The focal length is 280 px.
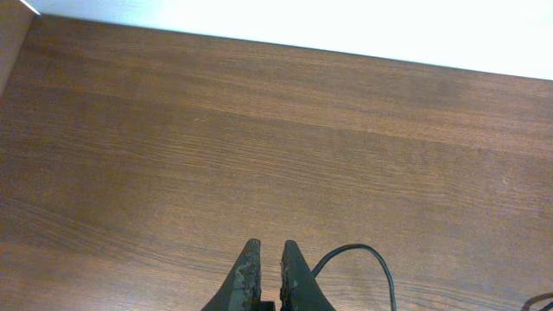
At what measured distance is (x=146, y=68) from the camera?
0.53 m

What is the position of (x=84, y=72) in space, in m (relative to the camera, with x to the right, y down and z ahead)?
(-0.369, -0.162, 0.531)

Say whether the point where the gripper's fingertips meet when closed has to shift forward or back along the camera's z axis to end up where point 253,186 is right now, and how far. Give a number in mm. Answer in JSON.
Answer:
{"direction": "forward", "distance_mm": 379}

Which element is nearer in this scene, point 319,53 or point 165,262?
point 165,262

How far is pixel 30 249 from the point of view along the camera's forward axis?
1.500 feet

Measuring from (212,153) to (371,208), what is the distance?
0.938ft

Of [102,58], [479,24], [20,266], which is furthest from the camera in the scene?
[102,58]

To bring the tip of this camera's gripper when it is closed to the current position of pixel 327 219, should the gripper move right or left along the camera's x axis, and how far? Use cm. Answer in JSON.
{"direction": "right", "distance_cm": 8.3}

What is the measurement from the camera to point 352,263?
0.44 metres

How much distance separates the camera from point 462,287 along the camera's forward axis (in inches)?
17.00

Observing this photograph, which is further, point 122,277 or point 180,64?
point 180,64

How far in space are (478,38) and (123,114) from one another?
0.61m

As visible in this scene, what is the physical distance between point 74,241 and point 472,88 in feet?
2.43

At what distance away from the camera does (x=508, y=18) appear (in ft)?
1.29

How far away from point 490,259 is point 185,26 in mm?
666

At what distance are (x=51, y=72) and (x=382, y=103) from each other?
626 millimetres

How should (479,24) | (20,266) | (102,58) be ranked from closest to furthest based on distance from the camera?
(479,24) → (20,266) → (102,58)

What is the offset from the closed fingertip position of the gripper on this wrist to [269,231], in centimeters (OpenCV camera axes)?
(-1.3, 8.9, 36.1)

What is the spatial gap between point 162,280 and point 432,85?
1.881 ft

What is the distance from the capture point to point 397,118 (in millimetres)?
497

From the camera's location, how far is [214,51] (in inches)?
21.05

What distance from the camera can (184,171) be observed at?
1.583 feet

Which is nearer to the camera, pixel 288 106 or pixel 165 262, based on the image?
pixel 165 262

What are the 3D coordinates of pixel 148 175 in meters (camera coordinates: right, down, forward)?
(-0.223, 0.033, 0.482)

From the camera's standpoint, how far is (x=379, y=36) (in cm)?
47.3

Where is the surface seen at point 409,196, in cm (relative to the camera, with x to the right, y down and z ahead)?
(22.0, 6.6, 46.5)

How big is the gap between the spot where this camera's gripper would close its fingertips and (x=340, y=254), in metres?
0.39
